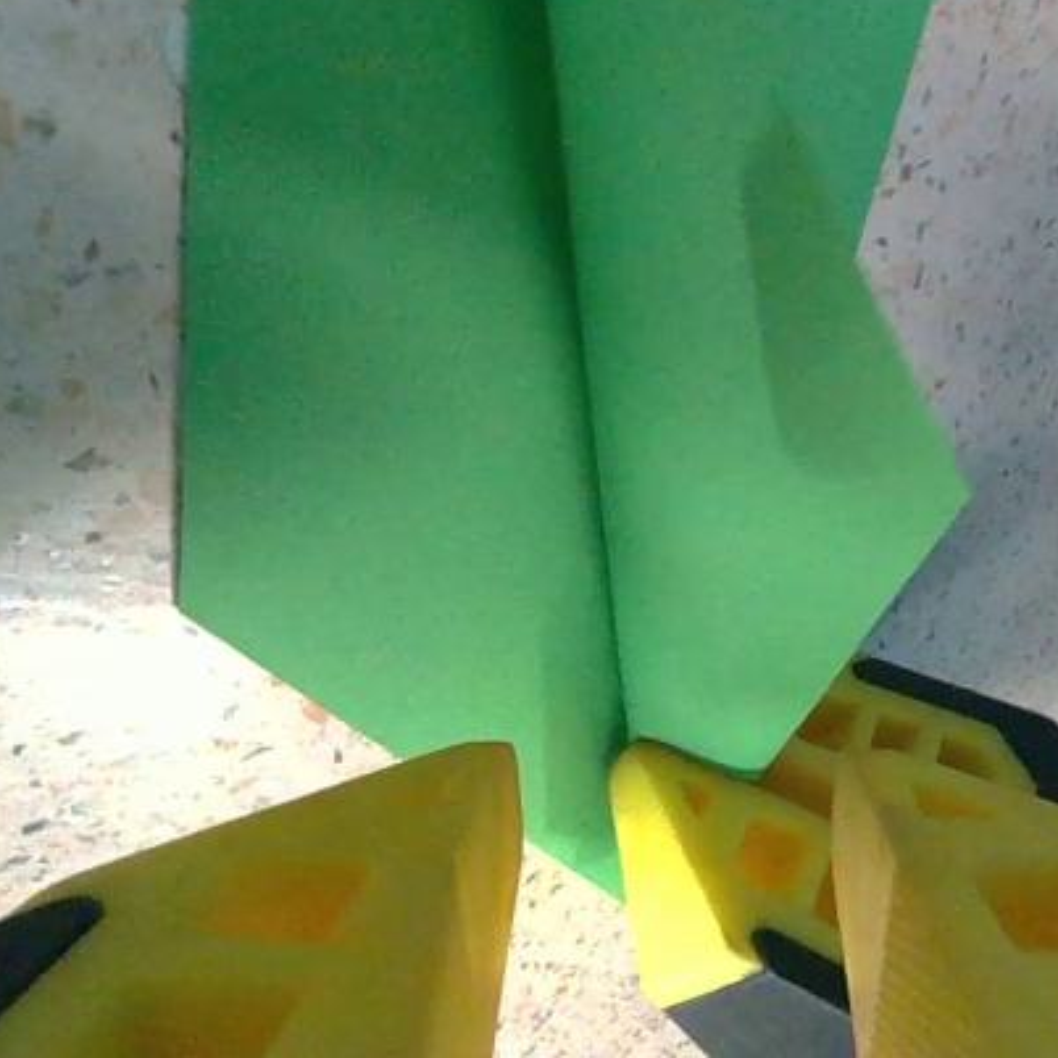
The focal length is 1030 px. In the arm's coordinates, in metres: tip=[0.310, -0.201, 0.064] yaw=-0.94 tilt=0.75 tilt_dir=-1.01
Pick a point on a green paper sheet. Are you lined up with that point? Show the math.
Green paper sheet: at (569, 464)
Going straight down, the gripper lands at: (389, 547)
Error right in the image ≈ 0.028 m
Error up in the image ≈ 0.001 m
Image right, in the arm's axes = (cos(yaw), sin(yaw)) = (cos(-0.94), sin(-0.94)) = (0.590, -0.808)
Image up, in the arm's axes = (-sin(yaw), cos(yaw)) = (0.808, 0.590)
Move = error right * image right + error up * image up = 0.028 * (0.590, -0.808) + 0.001 * (0.808, 0.590) = (0.017, -0.022) m
New position = tip + move = (0.310, -0.201) + (0.017, -0.022) = (0.327, -0.223) m
Length of the move = sqrt(0.017^2 + (-0.022)^2) = 0.028 m
Lined up (within 0.02 m)? 0.028 >= 0.02, so no
